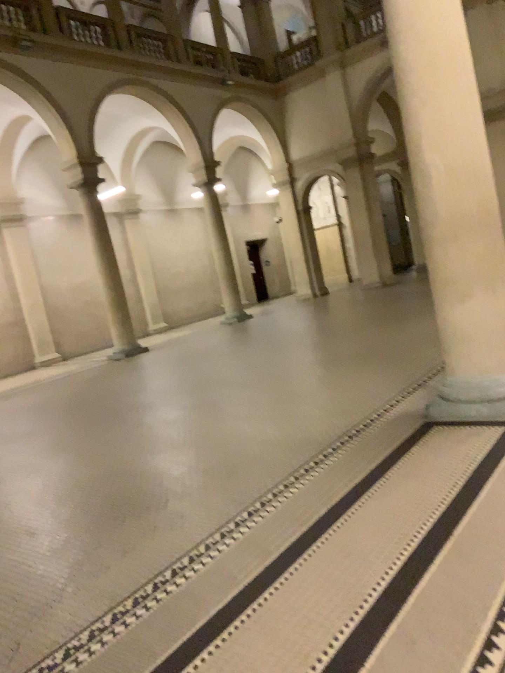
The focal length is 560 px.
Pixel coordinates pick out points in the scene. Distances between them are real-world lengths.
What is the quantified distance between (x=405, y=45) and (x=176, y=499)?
3.48 meters

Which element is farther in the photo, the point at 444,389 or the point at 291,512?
the point at 444,389

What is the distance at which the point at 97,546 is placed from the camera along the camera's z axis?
3240mm

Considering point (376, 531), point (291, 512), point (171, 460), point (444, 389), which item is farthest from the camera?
point (171, 460)

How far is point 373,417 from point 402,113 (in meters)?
2.35

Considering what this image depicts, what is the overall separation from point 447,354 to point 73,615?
298 cm

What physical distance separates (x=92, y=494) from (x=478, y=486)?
2679mm

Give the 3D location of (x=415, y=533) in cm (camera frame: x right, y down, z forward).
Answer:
(77, 96, 261)

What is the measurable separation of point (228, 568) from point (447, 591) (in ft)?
3.36

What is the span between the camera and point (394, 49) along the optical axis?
12.8 ft

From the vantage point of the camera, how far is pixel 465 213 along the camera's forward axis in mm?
3902

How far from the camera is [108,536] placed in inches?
132

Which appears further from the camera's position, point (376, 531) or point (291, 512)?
point (291, 512)

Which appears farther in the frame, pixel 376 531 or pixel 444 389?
pixel 444 389

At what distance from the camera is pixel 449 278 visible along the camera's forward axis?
4.01m

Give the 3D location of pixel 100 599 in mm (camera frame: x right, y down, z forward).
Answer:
(-719, 1286, 2662)

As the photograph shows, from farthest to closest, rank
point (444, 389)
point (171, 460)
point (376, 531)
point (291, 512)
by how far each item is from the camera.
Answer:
point (171, 460) → point (444, 389) → point (291, 512) → point (376, 531)

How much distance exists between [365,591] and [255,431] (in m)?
2.53

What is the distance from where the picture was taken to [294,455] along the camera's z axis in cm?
405

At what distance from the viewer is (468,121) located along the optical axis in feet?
12.3

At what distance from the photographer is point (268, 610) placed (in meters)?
2.29

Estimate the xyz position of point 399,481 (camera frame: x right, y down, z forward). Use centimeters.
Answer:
(86, 88, 322)

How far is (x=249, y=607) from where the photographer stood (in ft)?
7.65
